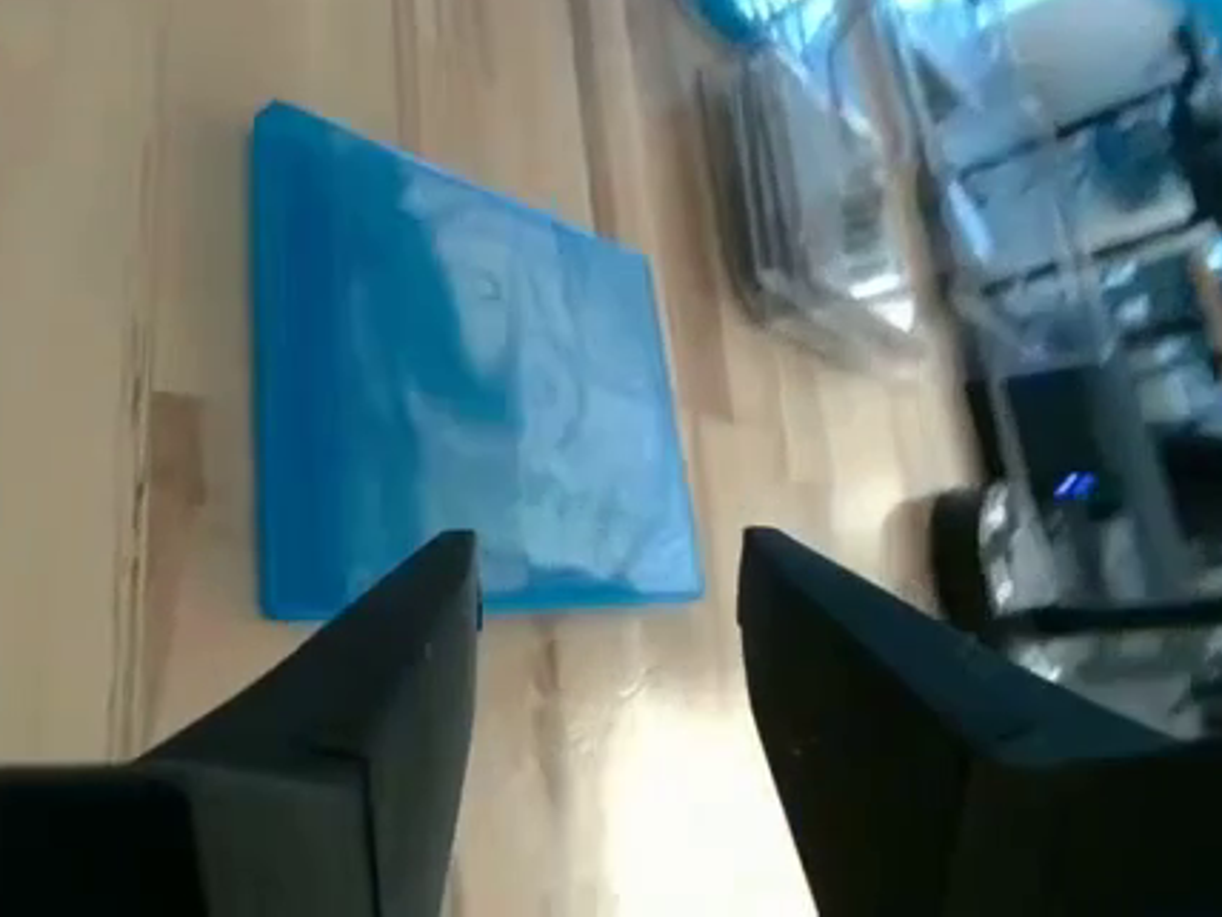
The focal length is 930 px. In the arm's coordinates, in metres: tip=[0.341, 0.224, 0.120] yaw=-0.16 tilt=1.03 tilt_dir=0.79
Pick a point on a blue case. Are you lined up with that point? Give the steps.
Blue case: at (458, 347)
Going straight down, the gripper lands at: (141, 670)
Offset right in the image ≈ 0.080 m
Offset up in the image ≈ 0.103 m
Image right, in the arm's axes = (cos(yaw), sin(yaw)) = (cos(-0.16), sin(-0.16)) = (0.987, -0.159)
Image up, in the arm's axes = (-sin(yaw), cos(yaw)) = (0.159, 0.987)
Move = offset right * image right + offset up * image up = 0.080 * (0.987, -0.159) + 0.103 * (0.159, 0.987) = (0.095, 0.089) m
Target = tip + move = (0.341, 0.224) + (0.095, 0.089) = (0.436, 0.313) m
Length of the move = sqrt(0.095^2 + 0.089^2) = 0.130 m
Lined up (within 0.02 m)? 0.130 >= 0.02, so no
